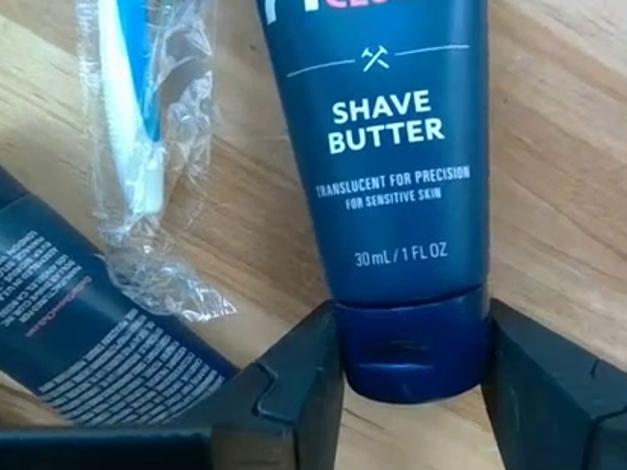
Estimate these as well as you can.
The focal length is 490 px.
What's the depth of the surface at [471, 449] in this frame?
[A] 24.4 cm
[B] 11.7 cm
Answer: B
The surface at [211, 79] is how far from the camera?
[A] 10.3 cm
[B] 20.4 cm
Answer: A
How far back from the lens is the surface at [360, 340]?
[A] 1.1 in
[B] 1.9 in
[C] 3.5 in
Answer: C
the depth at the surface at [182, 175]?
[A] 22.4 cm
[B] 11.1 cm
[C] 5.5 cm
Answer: B
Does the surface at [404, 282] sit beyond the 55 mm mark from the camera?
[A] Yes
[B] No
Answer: A
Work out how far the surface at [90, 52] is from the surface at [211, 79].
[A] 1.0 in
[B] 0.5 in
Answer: A
